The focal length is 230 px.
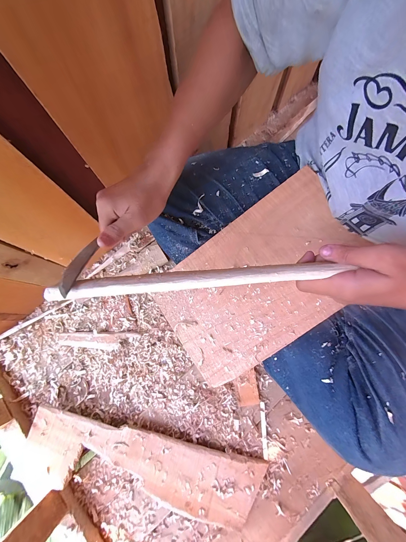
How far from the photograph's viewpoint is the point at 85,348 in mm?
518

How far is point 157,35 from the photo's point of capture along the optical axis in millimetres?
277

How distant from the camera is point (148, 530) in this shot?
454 millimetres

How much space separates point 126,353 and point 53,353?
0.164 m

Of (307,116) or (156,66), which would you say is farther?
(307,116)

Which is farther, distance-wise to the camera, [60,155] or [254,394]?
[254,394]

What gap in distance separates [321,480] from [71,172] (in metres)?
0.736

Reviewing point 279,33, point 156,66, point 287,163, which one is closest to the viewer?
point 279,33

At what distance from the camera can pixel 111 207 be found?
26.8 centimetres

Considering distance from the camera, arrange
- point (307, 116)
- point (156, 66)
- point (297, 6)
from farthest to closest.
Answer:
point (307, 116), point (156, 66), point (297, 6)

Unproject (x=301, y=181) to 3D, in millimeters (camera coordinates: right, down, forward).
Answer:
(155, -139, 364)

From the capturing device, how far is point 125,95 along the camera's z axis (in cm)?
32.7

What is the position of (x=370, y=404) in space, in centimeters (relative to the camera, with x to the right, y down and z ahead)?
(19.8, 15.8, 27.5)

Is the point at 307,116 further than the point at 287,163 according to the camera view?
Yes

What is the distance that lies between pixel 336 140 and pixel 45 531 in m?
0.719

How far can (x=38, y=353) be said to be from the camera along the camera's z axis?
52.3 centimetres

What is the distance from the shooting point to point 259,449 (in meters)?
0.485

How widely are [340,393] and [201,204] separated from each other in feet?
1.069

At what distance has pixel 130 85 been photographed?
31.7cm

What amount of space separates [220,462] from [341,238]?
1.565 feet

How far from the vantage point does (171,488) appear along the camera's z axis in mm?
446

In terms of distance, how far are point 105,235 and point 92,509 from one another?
0.560m

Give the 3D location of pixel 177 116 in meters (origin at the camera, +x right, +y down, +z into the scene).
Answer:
(-0.030, -0.180, 0.271)
